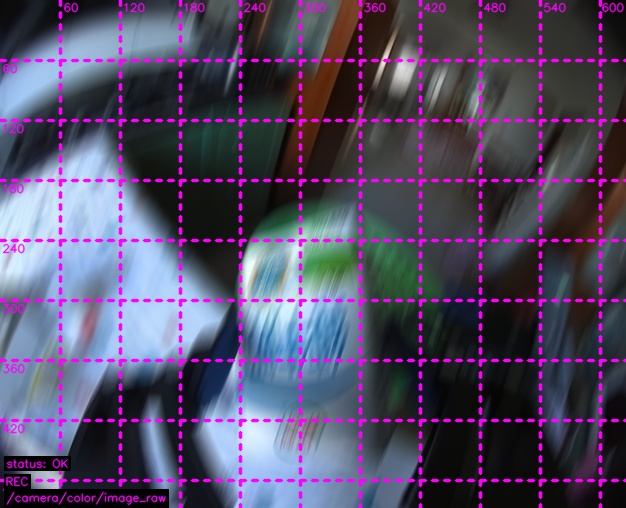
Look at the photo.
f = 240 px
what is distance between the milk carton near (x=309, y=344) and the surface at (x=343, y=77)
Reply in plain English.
A straight line from the milk carton near (x=309, y=344) to the surface at (x=343, y=77) would be 0.987 m long.
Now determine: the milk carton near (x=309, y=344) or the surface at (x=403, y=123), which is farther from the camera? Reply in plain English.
Of the pair the milk carton near (x=309, y=344) and the surface at (x=403, y=123), the one farther out is the surface at (x=403, y=123).
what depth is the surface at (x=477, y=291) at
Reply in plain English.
The distance between the camera and the surface at (x=477, y=291) comes out to 1.326 m.
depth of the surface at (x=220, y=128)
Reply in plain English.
The distance between the lens and the surface at (x=220, y=128) is 0.663 m.
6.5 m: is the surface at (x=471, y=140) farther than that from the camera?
no
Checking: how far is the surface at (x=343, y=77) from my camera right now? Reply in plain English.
The surface at (x=343, y=77) lies at roughly 0.759 m from the camera.
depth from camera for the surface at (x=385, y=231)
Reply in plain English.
The distance between the camera and the surface at (x=385, y=231) comes out to 1.680 m.
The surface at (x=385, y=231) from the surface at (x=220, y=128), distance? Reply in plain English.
A string stretched from the surface at (x=385, y=231) to the surface at (x=220, y=128) would measure 1.322 m.
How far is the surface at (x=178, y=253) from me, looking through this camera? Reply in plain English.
The depth at the surface at (x=178, y=253) is 0.228 m.
